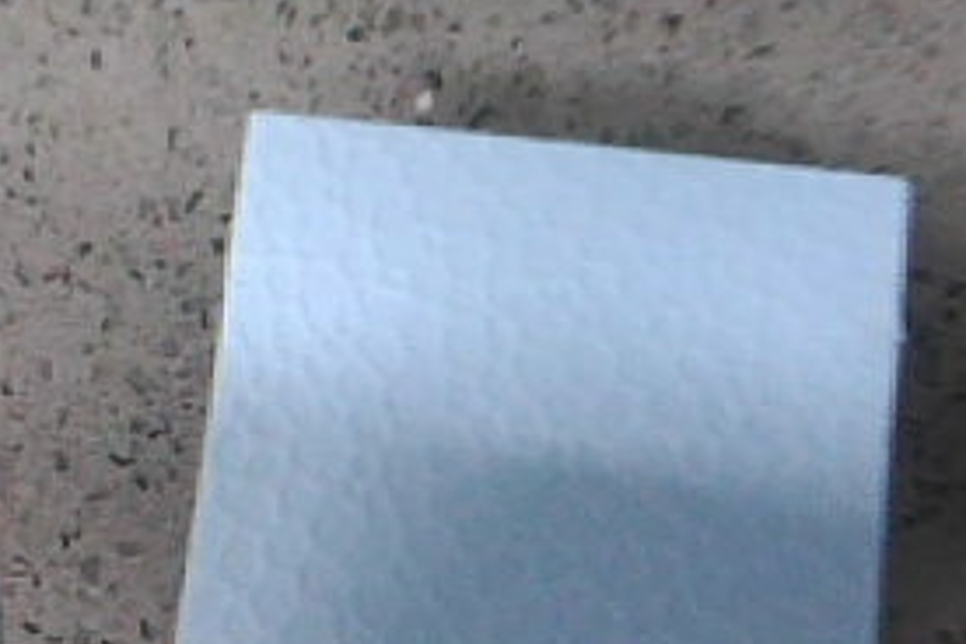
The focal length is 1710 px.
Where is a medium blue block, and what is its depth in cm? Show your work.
Location: (537, 484)
Endpoints: (199, 459), (888, 532)
Apparent size = √((888 - 199)² + (532 - 459)²) = 693 px
Physical size ≈ 6.0 cm
Distance from the camera = focal length · physical size / apparent size = 1710 · 6.0 / 693 = 14.8 cm
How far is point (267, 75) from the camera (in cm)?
22.2
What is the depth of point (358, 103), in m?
0.22
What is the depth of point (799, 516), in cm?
14.8
